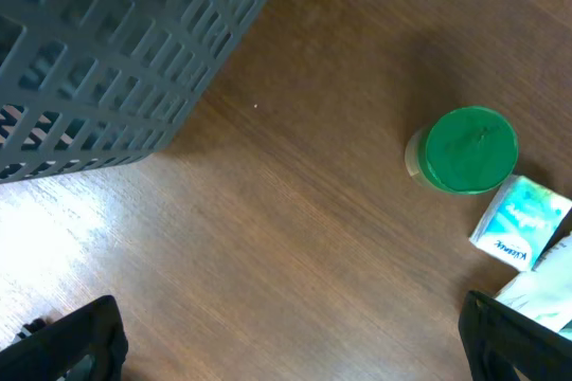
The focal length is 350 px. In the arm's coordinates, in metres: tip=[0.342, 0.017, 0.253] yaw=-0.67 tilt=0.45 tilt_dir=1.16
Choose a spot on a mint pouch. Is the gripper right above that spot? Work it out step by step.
Mint pouch: pixel (526, 212)
Where the gripper would land: (325, 219)
Offset right in the picture ≈ 0.179 m
Offset up in the picture ≈ 0.013 m
Picture right, in the arm's axes = (cos(yaw), sin(yaw)) = (cos(-0.67), sin(-0.67)) = (0.784, -0.621)
Picture up, in the arm's axes = (-sin(yaw), cos(yaw)) = (0.621, 0.784)
Move = offset right × picture right + offset up × picture up = 0.179 × (0.784, -0.621) + 0.013 × (0.621, 0.784) = (0.148, -0.101) m
Target = tip + move = (0.342, 0.017) + (0.148, -0.101) = (0.490, -0.084) m
Distance to move = √(0.148² + (-0.101)²) = 0.179 m
Lined up (within 0.02 m)? 0.179 ≥ 0.02, so no
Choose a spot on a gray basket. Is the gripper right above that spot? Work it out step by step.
Gray basket: pixel (84, 73)
Where the gripper would land: (325, 219)
Offset right in the picture ≈ -0.124 m
Offset up in the picture ≈ 0.095 m
Picture right, in the arm's axes = (cos(yaw), sin(yaw)) = (cos(-0.67), sin(-0.67)) = (0.784, -0.621)
Picture up, in the arm's axes = (-sin(yaw), cos(yaw)) = (0.621, 0.784)
Move = offset right × picture right + offset up × picture up = -0.124 × (0.784, -0.621) + 0.095 × (0.621, 0.784) = (-0.038, 0.151) m
Target = tip + move = (0.342, 0.017) + (-0.038, 0.151) = (0.304, 0.168) m
Distance to move = √((-0.038)² + 0.151²) = 0.156 m
Lined up (within 0.02 m)? 0.156 ≥ 0.02, so no
